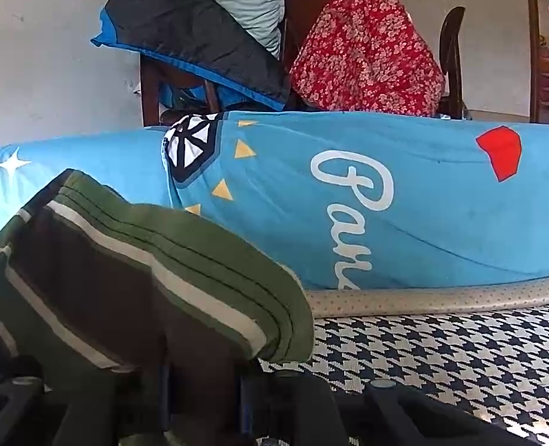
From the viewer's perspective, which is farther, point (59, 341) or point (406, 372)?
point (406, 372)

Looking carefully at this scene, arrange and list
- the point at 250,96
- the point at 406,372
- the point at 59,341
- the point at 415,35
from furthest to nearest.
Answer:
the point at 250,96, the point at 415,35, the point at 406,372, the point at 59,341

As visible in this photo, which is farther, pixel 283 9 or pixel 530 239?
pixel 283 9

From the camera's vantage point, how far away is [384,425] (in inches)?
2.91

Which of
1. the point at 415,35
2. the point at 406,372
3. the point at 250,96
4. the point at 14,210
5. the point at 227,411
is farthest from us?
the point at 250,96

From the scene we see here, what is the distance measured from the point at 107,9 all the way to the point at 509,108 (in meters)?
3.482

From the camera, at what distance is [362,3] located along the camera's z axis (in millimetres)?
1083

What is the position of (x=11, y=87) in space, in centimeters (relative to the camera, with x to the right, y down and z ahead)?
(-71.0, -38.8, 103.8)

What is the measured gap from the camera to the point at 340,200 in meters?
0.429

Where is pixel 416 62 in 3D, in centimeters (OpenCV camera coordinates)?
(39.2, -42.7, 110.8)

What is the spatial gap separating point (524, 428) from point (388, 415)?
28.3 cm

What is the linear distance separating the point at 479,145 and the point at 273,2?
92.7 cm

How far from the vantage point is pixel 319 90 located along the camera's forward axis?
125.8 centimetres

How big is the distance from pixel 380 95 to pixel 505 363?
880mm

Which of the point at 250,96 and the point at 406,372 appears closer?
the point at 406,372

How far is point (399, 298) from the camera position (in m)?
0.417

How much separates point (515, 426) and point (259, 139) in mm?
341

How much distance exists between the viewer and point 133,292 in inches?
6.29

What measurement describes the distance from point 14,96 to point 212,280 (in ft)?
4.003

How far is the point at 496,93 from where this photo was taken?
3.418m

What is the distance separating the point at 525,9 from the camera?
305.4 centimetres

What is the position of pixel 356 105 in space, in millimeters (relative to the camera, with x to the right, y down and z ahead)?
(227, -316, 1168)

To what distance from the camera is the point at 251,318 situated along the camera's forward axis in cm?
11.5
